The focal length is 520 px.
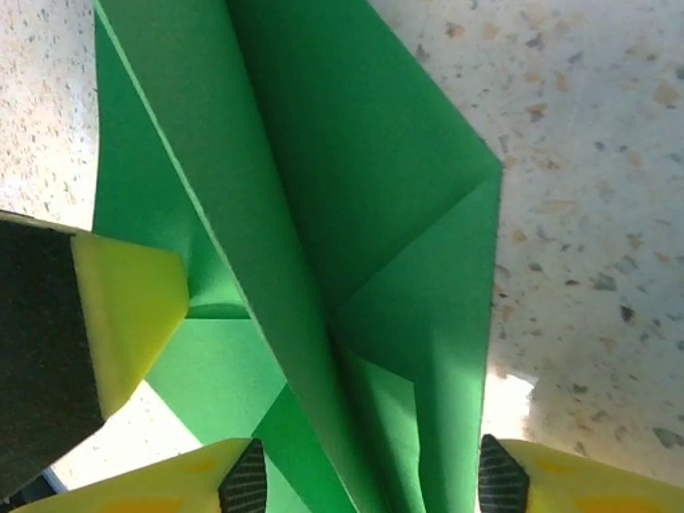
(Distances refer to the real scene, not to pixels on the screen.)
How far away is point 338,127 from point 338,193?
1.3cm

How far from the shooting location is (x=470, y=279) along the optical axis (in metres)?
0.097

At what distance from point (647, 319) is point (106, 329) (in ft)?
0.302

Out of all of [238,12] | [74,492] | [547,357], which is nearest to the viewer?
[74,492]

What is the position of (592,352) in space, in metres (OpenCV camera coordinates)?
(0.042, 0.016, 0.085)

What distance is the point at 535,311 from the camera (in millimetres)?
90

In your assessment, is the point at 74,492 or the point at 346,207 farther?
the point at 346,207

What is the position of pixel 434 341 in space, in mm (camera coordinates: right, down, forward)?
(19, 17, 105)

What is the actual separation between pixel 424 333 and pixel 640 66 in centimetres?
6.0

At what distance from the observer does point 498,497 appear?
3.15 inches

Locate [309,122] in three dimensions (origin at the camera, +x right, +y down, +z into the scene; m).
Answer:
(-0.007, -0.028, 0.110)

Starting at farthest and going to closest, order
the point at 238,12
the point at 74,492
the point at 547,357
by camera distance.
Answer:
the point at 238,12 > the point at 547,357 > the point at 74,492

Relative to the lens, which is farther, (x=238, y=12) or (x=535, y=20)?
(x=238, y=12)

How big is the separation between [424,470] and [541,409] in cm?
3.4

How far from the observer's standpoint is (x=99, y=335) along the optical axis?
0.315 feet

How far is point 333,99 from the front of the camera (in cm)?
10.5

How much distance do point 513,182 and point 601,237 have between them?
17 mm

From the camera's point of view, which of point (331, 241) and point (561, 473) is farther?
point (331, 241)

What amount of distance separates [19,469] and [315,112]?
0.276ft

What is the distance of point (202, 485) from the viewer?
0.071 metres

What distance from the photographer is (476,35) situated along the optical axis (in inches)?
3.38

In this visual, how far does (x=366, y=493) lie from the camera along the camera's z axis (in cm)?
11.5

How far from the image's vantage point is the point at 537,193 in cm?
8.5
